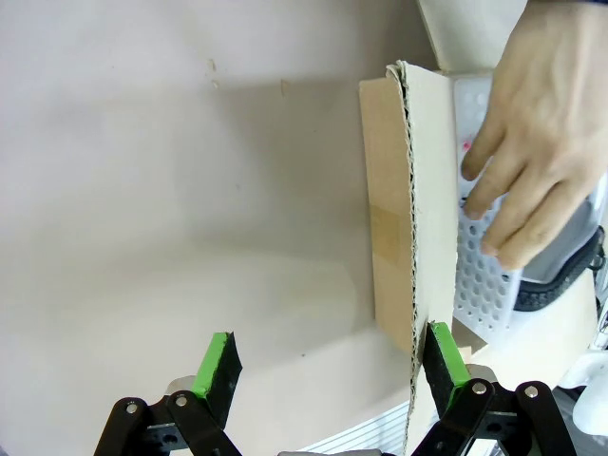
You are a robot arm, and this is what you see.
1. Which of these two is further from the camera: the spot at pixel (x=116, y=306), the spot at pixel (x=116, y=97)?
the spot at pixel (x=116, y=306)
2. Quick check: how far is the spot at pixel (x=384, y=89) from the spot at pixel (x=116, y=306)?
~26.7 centimeters
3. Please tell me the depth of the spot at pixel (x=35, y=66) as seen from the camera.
~16.7 centimeters
